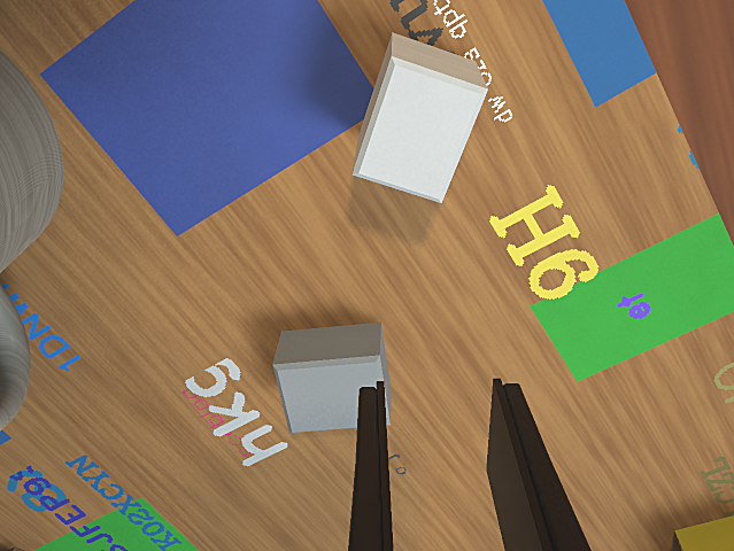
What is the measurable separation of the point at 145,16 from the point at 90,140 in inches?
1.67

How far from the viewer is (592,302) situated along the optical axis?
23.2 centimetres

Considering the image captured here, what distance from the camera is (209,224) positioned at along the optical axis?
224 millimetres

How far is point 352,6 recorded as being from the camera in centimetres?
19.0

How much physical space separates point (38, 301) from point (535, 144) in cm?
17.5

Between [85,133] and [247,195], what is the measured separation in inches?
2.03

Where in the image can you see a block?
(418, 118)

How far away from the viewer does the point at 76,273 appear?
0.769 feet

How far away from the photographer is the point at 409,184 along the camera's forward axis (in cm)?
17.7

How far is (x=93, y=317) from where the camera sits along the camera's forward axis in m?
0.243

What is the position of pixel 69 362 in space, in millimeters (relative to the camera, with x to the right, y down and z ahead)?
(-108, 32, 253)

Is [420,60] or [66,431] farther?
[66,431]

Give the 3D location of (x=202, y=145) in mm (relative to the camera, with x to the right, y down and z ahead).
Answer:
(-50, -40, 211)

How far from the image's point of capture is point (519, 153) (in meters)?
0.208

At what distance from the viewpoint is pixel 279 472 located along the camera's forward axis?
27.5cm

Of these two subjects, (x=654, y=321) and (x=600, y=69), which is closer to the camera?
(x=600, y=69)

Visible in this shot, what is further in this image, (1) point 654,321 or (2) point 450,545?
(2) point 450,545

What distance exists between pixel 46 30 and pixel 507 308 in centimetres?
16.4
